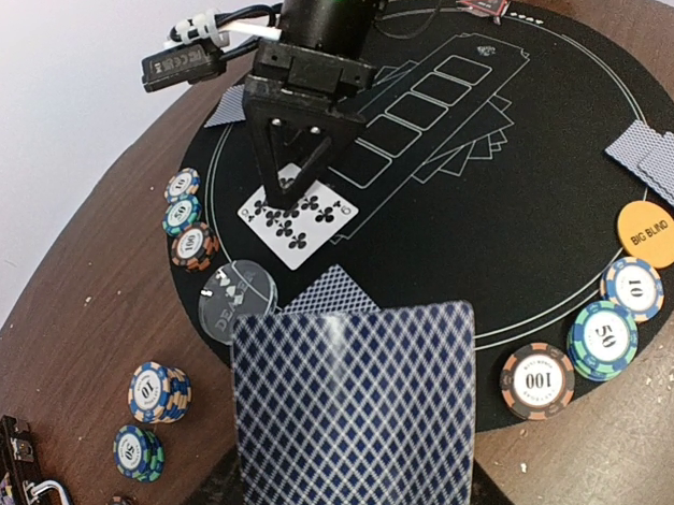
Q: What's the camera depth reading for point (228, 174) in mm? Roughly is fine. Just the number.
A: 317
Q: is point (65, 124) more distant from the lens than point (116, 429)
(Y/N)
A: Y
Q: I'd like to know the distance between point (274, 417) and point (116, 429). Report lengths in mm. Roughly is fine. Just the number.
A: 256
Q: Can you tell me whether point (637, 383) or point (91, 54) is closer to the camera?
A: point (637, 383)
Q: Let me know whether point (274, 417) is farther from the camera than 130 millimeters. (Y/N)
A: N
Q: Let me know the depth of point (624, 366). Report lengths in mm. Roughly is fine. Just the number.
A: 140
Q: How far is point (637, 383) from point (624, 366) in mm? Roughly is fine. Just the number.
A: 21
